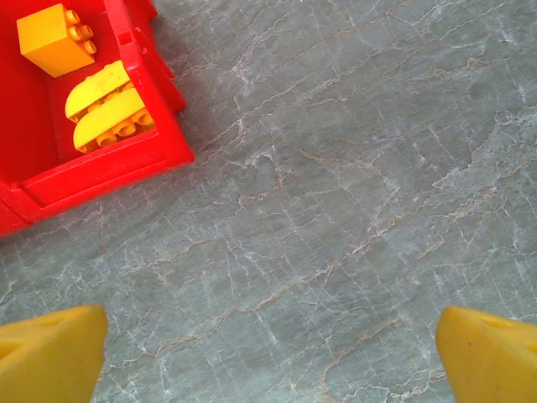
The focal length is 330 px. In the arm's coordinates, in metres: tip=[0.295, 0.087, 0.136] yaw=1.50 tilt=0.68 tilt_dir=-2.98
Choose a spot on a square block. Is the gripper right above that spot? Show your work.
Square block: pixel (54, 42)
Spot straight below the gripper: (308, 292)
Gap right in the picture: about -0.178 m
Gap up in the picture: about 0.179 m
Picture right, in the arm's axes = (cos(yaw), sin(yaw)) = (cos(1.50), sin(1.50)) = (0.071, 0.997)
Picture up, in the arm's axes = (-sin(yaw), cos(yaw)) = (-0.997, 0.071)
Move = gap right * picture right + gap up * picture up = -0.178 * (0.071, 0.997) + 0.179 * (-0.997, 0.071) = (-0.191, -0.165) m
Target = tip + move = (0.295, 0.087) + (-0.191, -0.165) = (0.104, -0.078) m
Length of the move = sqrt((-0.191)^2 + (-0.165)^2) = 0.252 m
Lined up (within 0.02 m)? 0.252 >= 0.02, so no
